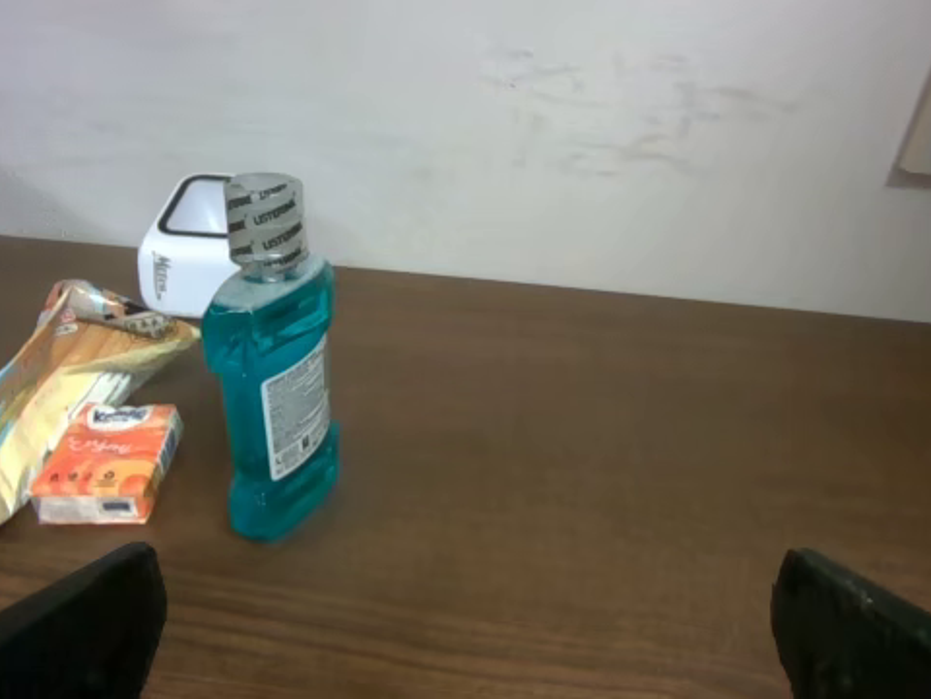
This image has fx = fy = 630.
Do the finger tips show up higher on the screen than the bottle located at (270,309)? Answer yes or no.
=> no
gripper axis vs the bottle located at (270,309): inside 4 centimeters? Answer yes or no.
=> no
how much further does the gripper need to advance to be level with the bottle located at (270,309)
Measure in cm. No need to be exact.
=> 17 centimeters
